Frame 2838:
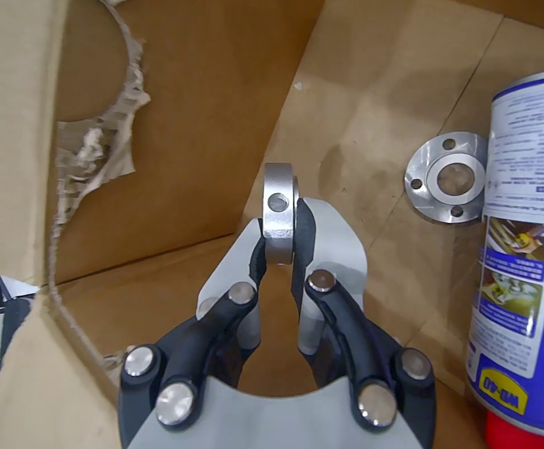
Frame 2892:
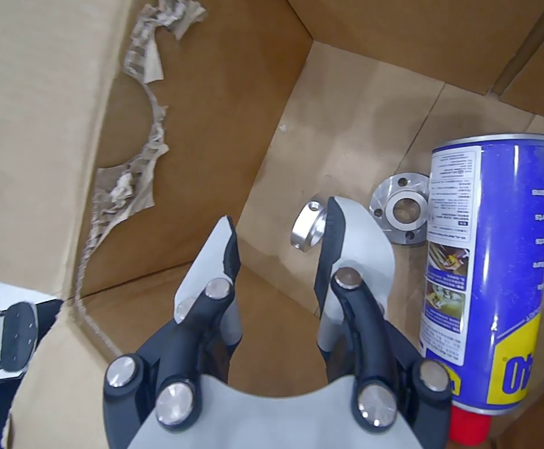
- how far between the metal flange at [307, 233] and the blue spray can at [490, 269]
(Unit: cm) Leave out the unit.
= 12.2
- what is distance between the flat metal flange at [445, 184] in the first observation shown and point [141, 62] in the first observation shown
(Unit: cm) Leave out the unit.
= 18.0
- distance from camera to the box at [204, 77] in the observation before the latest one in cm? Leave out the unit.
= 14.7
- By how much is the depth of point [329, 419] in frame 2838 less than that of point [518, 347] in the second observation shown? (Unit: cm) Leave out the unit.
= 7.9
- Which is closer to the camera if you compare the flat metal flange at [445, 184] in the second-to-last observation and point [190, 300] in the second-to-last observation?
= flat metal flange at [445, 184] in the second-to-last observation
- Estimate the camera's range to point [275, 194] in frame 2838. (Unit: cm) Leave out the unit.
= 11.3
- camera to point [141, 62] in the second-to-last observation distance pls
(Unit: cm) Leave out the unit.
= 11.8
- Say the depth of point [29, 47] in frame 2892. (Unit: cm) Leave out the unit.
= 11.1
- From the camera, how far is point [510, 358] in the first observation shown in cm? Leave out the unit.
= 11.6
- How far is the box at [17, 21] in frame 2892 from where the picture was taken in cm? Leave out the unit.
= 10.5
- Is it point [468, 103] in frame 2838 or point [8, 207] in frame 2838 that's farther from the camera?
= point [468, 103] in frame 2838
